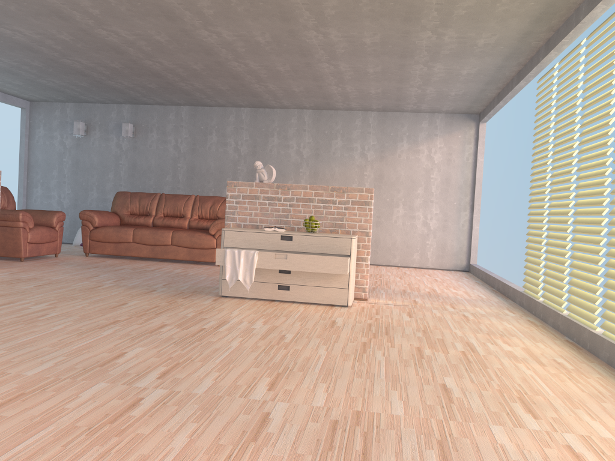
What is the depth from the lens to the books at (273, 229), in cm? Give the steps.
Edges: (263, 228), (286, 229)
Real span across the view ≈ 21.1 cm
Apparent span = √((286 − 263)² + (229 − 228)²) = 23 px
Focal length ≈ 530 px
Distance from the camera = focal length × real span / apparent span = 530 × 21.1 / 23 = 486.2 cm
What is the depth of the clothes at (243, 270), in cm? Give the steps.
Edges: (248, 249), (248, 292)
Real span across the view ≈ 35.8 cm
Apparent span = 292 − 249 = 43 px
Distance from the camera = focal length × real span / apparent span = 530 × 35.8 / 43 = 441.3 cm
